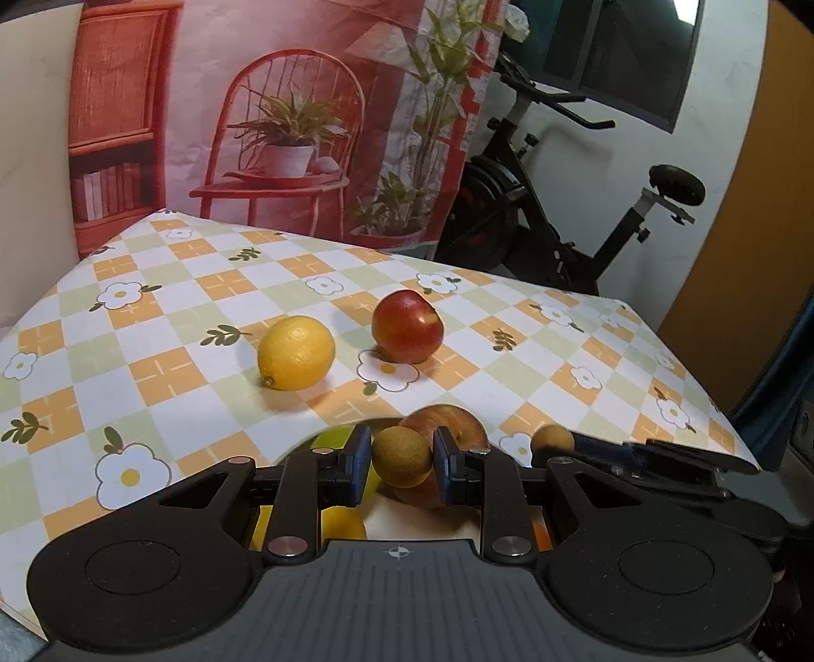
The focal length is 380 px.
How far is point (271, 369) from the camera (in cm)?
25.6
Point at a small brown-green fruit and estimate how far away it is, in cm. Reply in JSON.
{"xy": [402, 456], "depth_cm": 13.8}
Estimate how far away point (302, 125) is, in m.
0.789
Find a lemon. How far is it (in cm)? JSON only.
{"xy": [296, 353], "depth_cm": 26.1}
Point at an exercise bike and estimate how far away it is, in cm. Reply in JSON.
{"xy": [524, 188], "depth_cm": 125.3}
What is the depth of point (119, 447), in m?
0.201
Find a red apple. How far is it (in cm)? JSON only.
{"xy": [407, 326], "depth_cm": 31.0}
